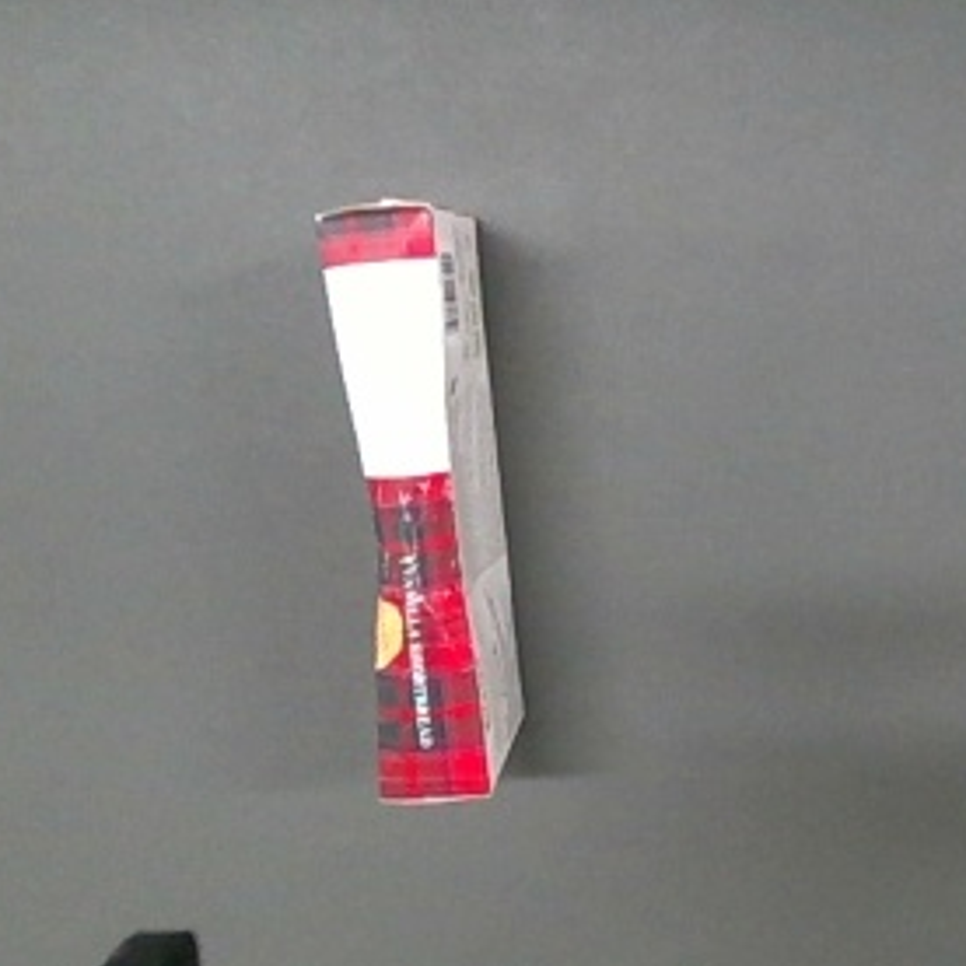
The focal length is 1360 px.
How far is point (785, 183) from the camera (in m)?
0.519
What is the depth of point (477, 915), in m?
0.574
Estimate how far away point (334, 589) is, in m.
0.550
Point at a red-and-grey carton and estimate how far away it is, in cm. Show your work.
Location: (428, 505)
Opposite edges: (392, 199), (461, 801)
Span in pixels = sqrt((461 - 392)**2 + (801 - 199)**2) = 606 px
Physical span ~ 21.2 cm
Distance = focal length * physical span / span in pixels = 1360 * 21.2 / 606 = 47.6 cm
